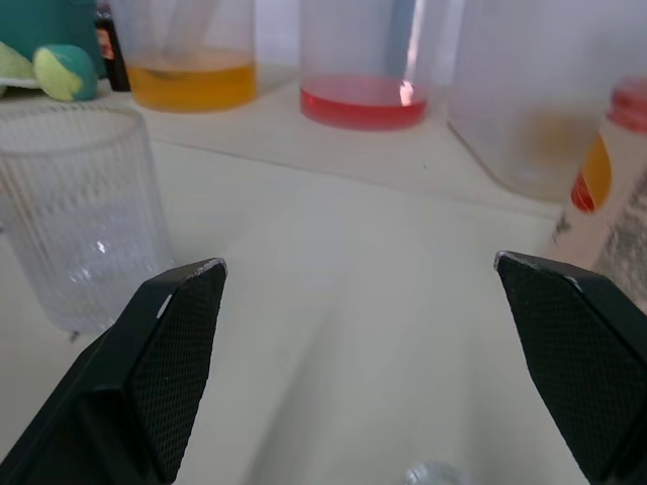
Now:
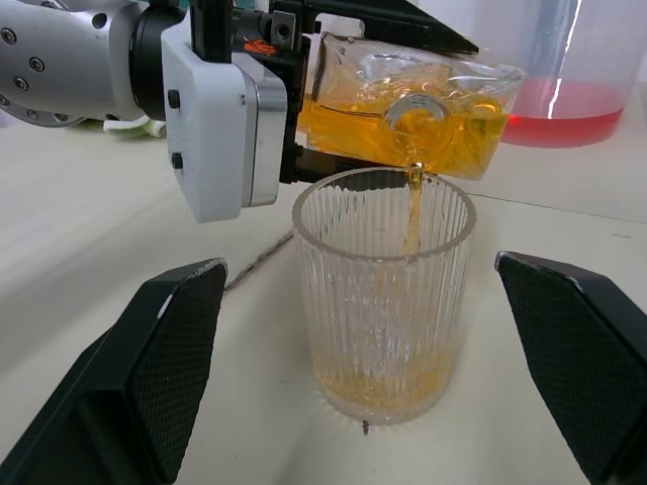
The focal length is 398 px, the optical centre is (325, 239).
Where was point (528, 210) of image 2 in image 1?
[315, 176]
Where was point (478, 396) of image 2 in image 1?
hidden
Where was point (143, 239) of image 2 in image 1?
out of view
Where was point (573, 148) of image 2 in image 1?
[384, 132]
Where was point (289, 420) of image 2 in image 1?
out of view
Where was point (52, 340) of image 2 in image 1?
out of view
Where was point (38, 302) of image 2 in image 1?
out of view
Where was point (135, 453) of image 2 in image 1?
on the gripper
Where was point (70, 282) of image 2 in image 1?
out of view
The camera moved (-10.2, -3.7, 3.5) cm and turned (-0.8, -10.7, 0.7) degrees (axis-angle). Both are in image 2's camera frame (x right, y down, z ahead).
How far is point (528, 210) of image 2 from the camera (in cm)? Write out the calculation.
Match in image 1: (315, 176)
Lens distortion: small
Without the rotation = (315, 176) rotated by (0.8, 10.7, -0.7) degrees = (389, 169)
Shift in x = 389 - 528 = -139 px
Pixels from centre = 389 - 325 = 64 px
Depth = (focal length * move right - pixels from centre * move ahead) / shift = (398 * (-10.2) - 64 * 3.5) / (-139) = (-4059.6 - 224) / (-139) = -4283.6 / (-139) = 30.8 cm
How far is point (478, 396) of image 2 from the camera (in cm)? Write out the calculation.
Match in image 1: hidden, so can't triangulate
Depth by eye: about 17.9 cm
